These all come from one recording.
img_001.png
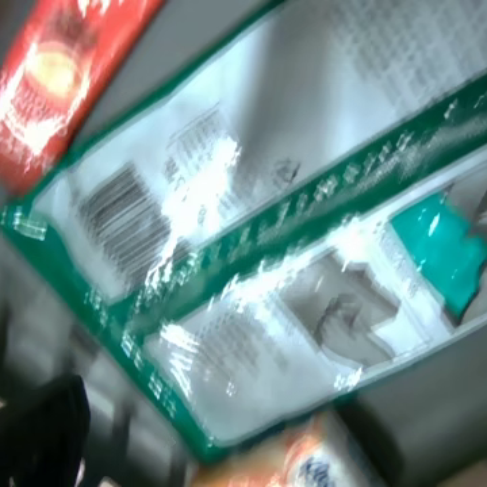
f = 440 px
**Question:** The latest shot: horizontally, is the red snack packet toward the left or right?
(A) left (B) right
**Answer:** (A) left

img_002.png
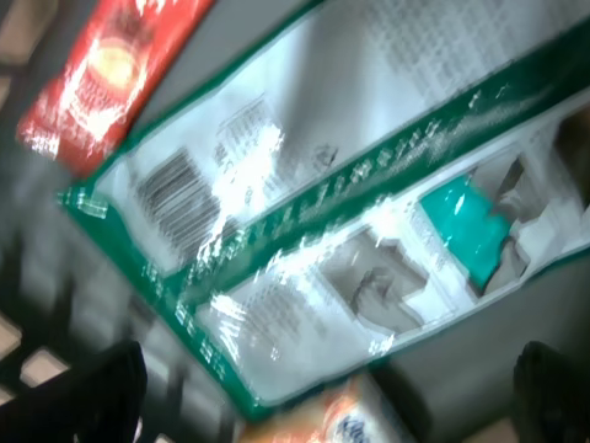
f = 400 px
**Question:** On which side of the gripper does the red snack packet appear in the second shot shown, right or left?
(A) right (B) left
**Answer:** (B) left

